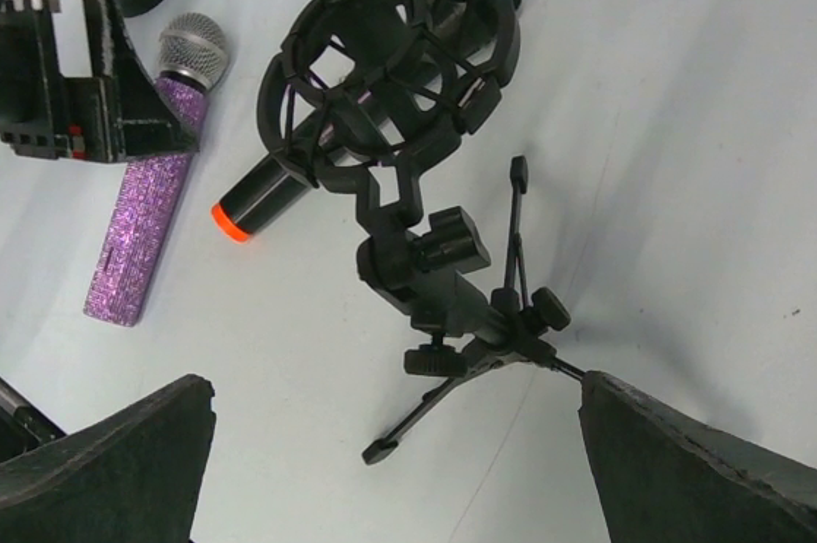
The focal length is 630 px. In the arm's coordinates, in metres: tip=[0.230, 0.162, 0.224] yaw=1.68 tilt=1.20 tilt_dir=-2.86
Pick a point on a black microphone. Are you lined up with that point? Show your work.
Black microphone: pixel (266, 191)
Going straight down, the gripper lands at: (562, 439)
Offset right in the image: about -0.175 m
Offset up in the image: about 0.165 m
Image right, in the arm's axes = (cos(yaw), sin(yaw)) = (cos(1.68), sin(1.68)) = (-0.109, 0.994)
Image up, in the arm's axes = (-sin(yaw), cos(yaw)) = (-0.994, -0.109)
Move = offset right * image right + offset up * image up = -0.175 * (-0.109, 0.994) + 0.165 * (-0.994, -0.109) = (-0.145, -0.192) m
New position = tip + move = (0.230, 0.162) + (-0.145, -0.192) = (0.085, -0.030) m
Length of the move = sqrt((-0.145)^2 + (-0.192)^2) = 0.241 m
Lined up (within 0.02 m)? 0.241 >= 0.02, so no
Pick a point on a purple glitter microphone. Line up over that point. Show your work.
Purple glitter microphone: pixel (193, 53)
Going straight down, the gripper lands at: (562, 439)
Offset right in the image: about -0.234 m
Offset up in the image: about 0.280 m
Image right, in the arm's axes = (cos(yaw), sin(yaw)) = (cos(1.68), sin(1.68)) = (-0.109, 0.994)
Image up, in the arm's axes = (-sin(yaw), cos(yaw)) = (-0.994, -0.109)
Move = offset right * image right + offset up * image up = -0.234 * (-0.109, 0.994) + 0.280 * (-0.994, -0.109) = (-0.253, -0.263) m
New position = tip + move = (0.230, 0.162) + (-0.253, -0.263) = (-0.023, -0.101) m
Length of the move = sqrt((-0.253)^2 + (-0.263)^2) = 0.365 m
Lined up before moving (within 0.02 m)? 0.365 >= 0.02, so no
